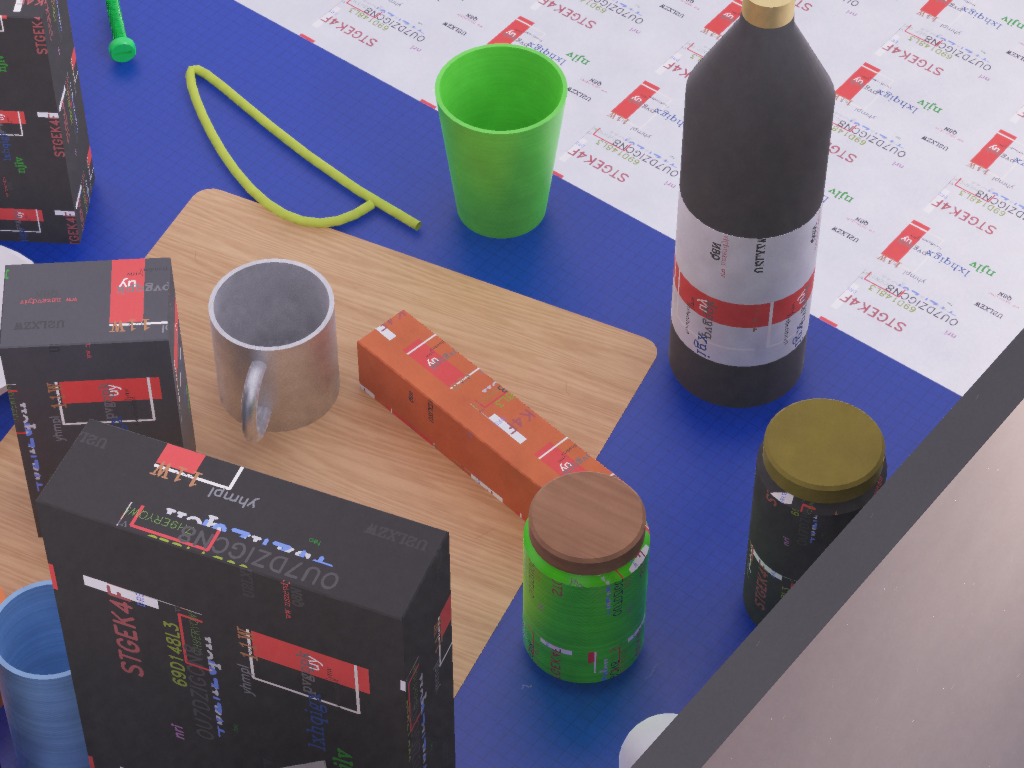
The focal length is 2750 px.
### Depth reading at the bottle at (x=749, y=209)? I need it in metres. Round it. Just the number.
1.6

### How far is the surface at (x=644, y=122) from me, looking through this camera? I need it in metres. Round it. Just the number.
3.2

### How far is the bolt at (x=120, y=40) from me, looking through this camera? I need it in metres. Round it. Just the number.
2.0

